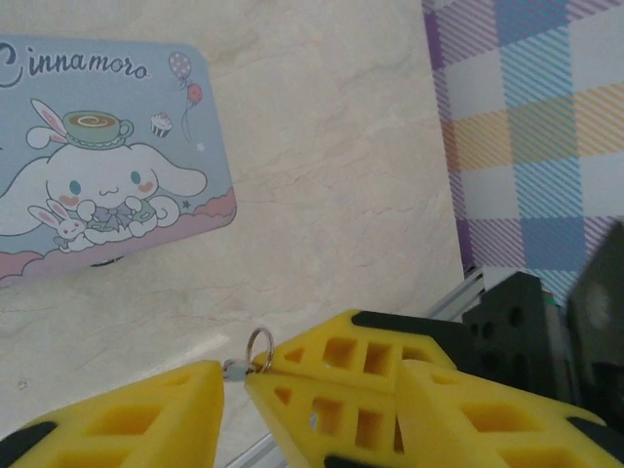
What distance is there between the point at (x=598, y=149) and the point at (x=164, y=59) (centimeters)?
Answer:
about 55.5 centimeters
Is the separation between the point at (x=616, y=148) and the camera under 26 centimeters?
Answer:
no
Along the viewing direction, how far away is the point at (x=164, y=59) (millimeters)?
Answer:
about 250 millimeters
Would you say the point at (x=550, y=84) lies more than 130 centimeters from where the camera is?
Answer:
no
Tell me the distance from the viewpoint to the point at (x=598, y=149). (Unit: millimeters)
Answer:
about 513 millimeters
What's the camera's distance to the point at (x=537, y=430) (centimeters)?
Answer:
about 6.1 centimeters
